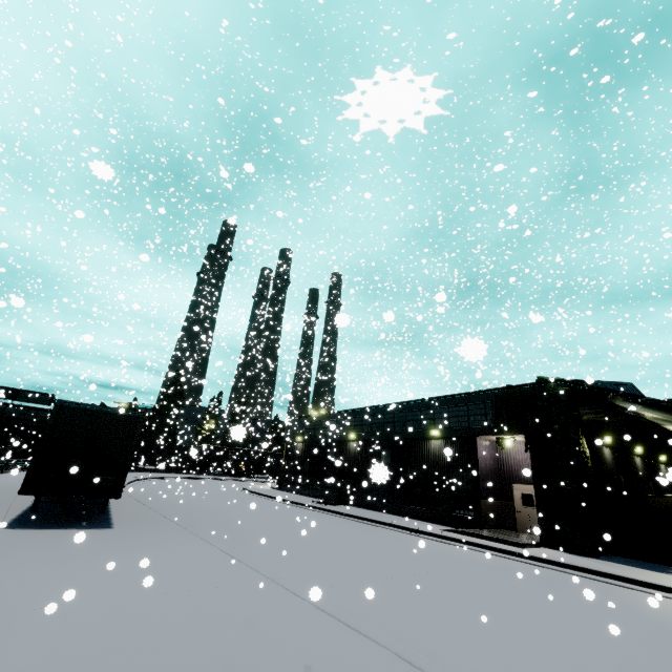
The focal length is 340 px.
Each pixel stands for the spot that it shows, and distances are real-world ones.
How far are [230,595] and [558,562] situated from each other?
1291 cm

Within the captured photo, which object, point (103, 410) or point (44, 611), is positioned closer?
point (44, 611)

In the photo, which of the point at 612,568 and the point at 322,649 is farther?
the point at 612,568

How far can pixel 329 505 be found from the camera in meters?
25.9

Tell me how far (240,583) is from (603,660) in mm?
6788

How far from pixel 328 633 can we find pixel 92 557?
617 cm

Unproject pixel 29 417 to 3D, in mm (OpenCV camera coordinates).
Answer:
(-47739, 12692, 52406)

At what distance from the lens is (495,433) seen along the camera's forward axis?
63.5 feet

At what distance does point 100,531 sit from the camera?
10367mm

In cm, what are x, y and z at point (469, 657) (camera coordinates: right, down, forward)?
(220, 528, 551)

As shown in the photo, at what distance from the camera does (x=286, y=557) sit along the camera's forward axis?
10.7 metres

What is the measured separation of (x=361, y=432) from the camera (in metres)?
29.2

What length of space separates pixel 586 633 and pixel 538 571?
5411 mm

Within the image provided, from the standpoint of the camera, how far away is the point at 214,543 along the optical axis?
10172mm

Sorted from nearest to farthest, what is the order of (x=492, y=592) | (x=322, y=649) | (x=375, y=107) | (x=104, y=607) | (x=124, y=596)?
1. (x=375, y=107)
2. (x=322, y=649)
3. (x=104, y=607)
4. (x=124, y=596)
5. (x=492, y=592)

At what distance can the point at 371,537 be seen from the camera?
51.6ft

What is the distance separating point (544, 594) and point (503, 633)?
409cm

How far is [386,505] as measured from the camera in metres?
24.4

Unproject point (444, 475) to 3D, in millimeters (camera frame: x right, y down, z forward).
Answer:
(6903, 8838, 21344)

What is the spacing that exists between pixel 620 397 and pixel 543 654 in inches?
555

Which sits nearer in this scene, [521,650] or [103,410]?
[521,650]

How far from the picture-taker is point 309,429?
1428 inches

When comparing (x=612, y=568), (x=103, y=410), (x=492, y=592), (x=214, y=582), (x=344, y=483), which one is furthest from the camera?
(x=344, y=483)
